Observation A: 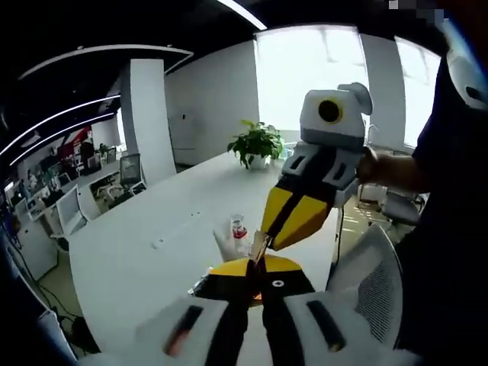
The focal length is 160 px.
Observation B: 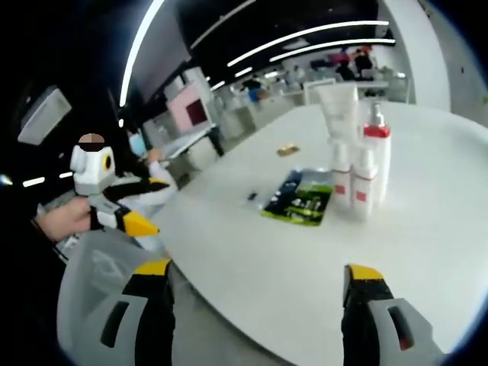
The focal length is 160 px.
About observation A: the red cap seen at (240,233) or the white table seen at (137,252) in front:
The red cap
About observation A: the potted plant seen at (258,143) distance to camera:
106.7 cm
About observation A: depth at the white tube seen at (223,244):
35.7 cm
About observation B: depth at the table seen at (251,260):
22.8 cm
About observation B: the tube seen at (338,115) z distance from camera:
17.9 cm
